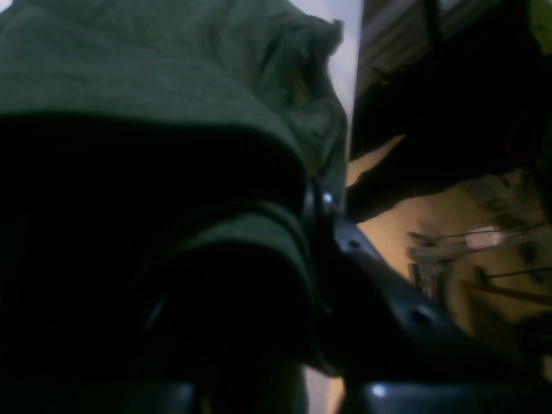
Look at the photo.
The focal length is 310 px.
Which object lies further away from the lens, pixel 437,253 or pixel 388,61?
pixel 437,253
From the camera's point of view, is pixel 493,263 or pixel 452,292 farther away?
pixel 493,263
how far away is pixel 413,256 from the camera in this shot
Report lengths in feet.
6.5
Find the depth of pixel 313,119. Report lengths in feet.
0.9
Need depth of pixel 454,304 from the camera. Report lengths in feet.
6.7
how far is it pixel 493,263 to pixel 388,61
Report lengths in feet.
7.6
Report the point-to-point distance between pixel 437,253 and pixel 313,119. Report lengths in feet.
6.5
